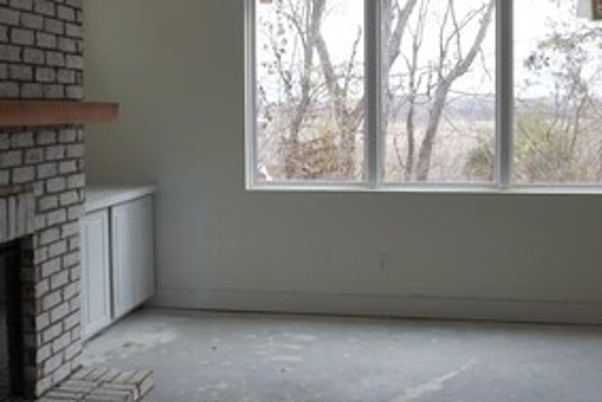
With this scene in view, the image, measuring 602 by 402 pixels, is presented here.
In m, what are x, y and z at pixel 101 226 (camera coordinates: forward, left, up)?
(4.23, 1.10, -0.13)

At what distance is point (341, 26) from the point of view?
4.78 meters

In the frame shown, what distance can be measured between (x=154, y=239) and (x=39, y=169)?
5.93ft

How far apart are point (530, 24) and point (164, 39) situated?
90.9 inches

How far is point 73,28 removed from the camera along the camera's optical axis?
351cm

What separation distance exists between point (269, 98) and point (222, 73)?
0.34m

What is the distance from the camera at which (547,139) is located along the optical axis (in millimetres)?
4642

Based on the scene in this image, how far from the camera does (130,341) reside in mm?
4398

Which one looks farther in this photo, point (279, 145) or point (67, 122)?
point (279, 145)

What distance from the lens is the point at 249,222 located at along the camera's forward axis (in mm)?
4918

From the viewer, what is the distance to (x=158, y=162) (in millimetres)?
4999

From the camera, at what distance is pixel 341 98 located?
190 inches

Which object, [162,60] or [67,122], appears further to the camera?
[162,60]

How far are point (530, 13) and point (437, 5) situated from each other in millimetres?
567

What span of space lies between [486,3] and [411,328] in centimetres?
203

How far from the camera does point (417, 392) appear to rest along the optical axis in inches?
142

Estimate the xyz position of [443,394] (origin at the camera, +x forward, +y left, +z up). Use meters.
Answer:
(3.58, -0.65, -0.88)

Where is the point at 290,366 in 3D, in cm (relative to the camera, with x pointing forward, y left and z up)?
(396, 5, -83)

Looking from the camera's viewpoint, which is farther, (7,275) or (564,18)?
(564,18)

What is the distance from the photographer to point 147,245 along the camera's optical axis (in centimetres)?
493

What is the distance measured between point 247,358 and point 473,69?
219cm
